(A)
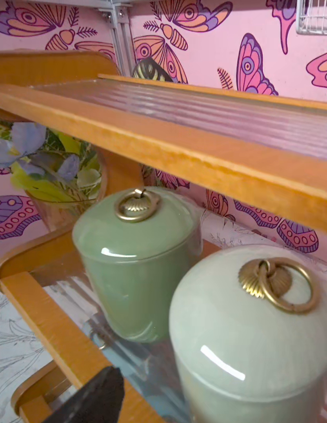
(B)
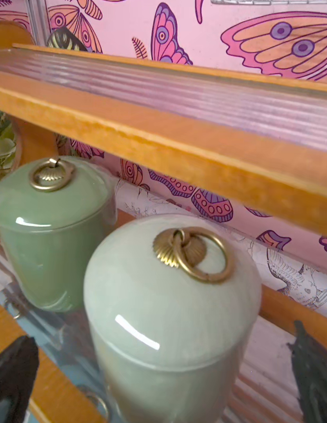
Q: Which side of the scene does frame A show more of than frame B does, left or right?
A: left
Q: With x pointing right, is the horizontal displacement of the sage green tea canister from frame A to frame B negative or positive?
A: negative
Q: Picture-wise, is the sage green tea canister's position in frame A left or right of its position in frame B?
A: right
